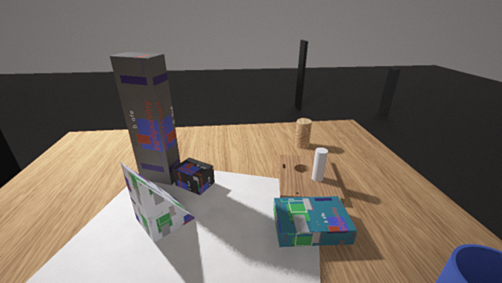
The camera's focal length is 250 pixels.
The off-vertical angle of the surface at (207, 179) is 0°.
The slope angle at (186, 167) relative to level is 1°.
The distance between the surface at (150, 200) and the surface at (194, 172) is 12.4 cm.
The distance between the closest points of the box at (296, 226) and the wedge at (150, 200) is 12.9 cm.
